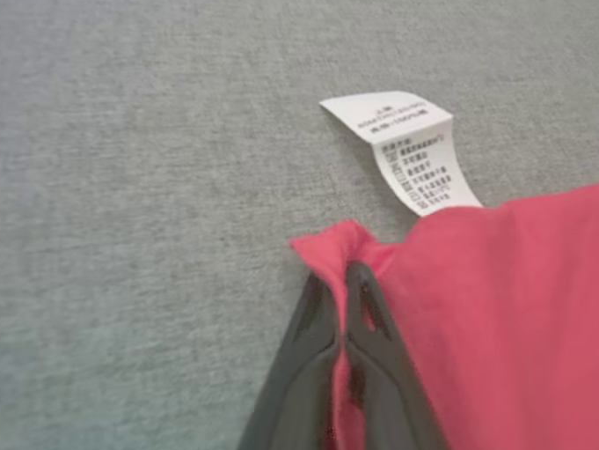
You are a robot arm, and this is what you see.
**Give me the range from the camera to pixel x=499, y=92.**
It's about 0.16 metres away.

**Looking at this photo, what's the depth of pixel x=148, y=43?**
Pixel x=148, y=43 sits about 0.14 metres away.

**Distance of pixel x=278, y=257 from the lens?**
The depth is 0.11 metres.

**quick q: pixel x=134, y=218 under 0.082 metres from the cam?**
Nope

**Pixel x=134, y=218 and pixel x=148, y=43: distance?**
It's about 0.07 metres.

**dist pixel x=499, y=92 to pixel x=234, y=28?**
I get 0.10 metres.

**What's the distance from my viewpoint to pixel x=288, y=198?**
About 0.12 metres from the camera.

